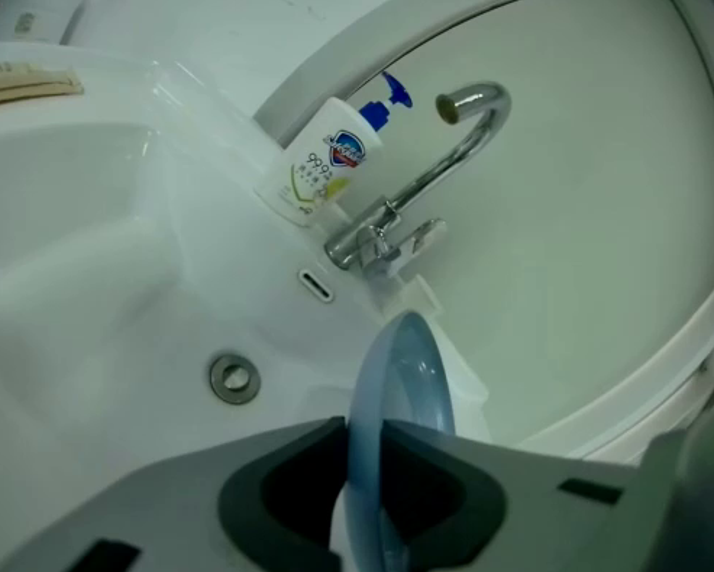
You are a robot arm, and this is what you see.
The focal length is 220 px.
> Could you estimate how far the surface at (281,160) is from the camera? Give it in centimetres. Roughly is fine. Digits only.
22
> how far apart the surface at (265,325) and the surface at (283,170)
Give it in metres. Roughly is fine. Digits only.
0.19
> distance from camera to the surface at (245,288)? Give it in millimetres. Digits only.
261
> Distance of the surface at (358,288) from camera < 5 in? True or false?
false
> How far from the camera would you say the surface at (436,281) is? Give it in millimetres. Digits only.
527
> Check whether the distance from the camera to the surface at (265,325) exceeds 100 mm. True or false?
true
